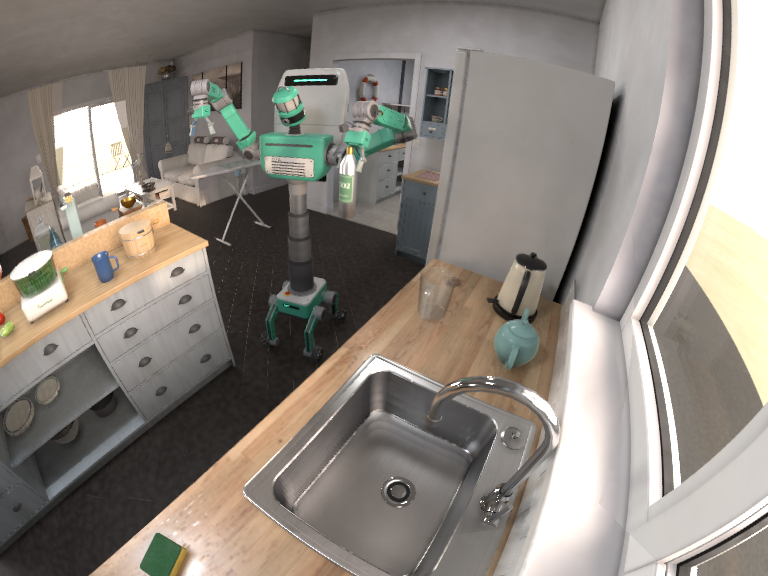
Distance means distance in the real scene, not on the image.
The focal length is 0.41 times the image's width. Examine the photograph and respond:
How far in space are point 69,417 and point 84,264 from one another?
2.617 ft

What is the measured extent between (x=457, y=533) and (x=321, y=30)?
4.577m

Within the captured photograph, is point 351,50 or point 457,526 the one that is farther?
point 351,50

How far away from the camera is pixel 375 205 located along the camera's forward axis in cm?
476.2

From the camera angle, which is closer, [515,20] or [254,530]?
[254,530]

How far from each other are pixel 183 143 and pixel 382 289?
5741 mm

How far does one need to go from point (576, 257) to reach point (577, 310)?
0.683 metres

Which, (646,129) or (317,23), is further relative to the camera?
(317,23)

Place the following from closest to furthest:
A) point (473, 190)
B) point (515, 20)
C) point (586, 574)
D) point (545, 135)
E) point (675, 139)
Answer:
1. point (586, 574)
2. point (675, 139)
3. point (545, 135)
4. point (473, 190)
5. point (515, 20)

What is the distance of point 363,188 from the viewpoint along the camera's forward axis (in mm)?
4731

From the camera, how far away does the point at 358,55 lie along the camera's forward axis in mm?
2982

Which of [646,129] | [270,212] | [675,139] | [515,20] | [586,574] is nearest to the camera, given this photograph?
[586,574]

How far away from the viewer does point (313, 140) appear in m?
1.414

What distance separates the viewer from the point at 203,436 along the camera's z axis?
4.762 ft

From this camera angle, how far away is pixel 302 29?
12.265 feet

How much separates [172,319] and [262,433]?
110.6 centimetres

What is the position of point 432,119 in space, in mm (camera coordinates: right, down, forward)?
(491, -1706, 2891)

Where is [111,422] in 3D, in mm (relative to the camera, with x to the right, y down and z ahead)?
(-1590, 785, 1256)

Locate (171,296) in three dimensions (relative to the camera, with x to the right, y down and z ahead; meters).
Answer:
(-1.061, 0.042, 1.346)

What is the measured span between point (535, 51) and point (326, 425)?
10.752 feet

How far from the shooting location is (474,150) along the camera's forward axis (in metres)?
1.204

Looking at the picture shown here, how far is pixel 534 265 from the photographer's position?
0.998 meters

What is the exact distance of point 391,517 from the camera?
2.139 feet
